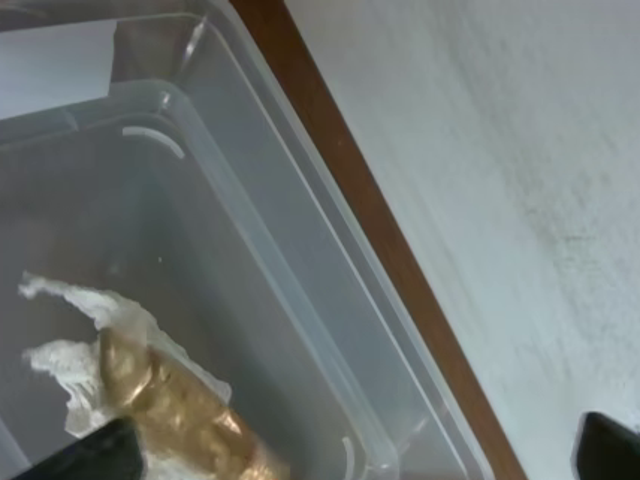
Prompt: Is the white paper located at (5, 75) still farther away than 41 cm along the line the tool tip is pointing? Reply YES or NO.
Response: NO.

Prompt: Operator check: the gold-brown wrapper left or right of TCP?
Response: Left.

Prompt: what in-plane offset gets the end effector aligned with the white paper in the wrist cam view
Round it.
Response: Left: 16 cm; up: 6 cm.

